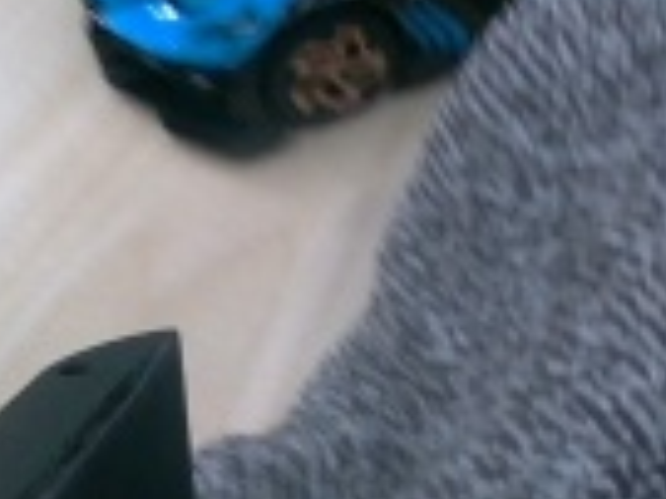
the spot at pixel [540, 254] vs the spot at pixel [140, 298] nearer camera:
The spot at pixel [540, 254]
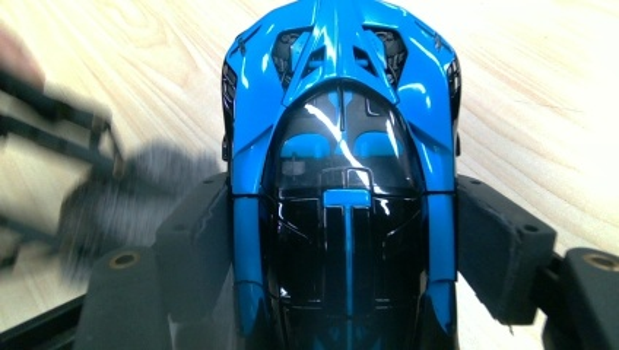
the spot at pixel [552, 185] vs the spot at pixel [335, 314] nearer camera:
The spot at pixel [335, 314]
